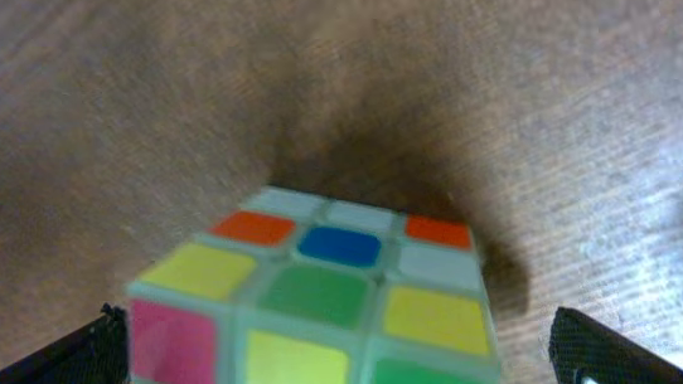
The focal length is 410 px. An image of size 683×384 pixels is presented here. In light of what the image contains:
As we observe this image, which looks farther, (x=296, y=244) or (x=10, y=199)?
(x=10, y=199)

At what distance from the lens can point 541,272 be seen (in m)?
0.106

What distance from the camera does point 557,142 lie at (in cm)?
9.6

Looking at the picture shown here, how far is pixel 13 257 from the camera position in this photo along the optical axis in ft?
0.469

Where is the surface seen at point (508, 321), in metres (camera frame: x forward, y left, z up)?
(0.111, -0.045, -0.035)

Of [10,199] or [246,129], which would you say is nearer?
[246,129]

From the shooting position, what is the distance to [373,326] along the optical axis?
0.061 meters

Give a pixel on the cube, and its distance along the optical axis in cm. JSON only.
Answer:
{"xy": [324, 311], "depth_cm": 6.3}

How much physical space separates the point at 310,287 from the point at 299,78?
58mm

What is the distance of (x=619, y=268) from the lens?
102 mm

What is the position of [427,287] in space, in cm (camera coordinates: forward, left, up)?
(7.3, -1.5, -1.7)

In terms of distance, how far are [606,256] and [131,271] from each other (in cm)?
13.8

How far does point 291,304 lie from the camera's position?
63 millimetres

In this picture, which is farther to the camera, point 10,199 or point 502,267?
point 10,199

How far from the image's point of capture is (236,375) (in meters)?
0.063

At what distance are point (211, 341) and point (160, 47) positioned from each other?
0.275ft

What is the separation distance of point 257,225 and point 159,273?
0.026 meters

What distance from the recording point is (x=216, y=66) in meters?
0.108
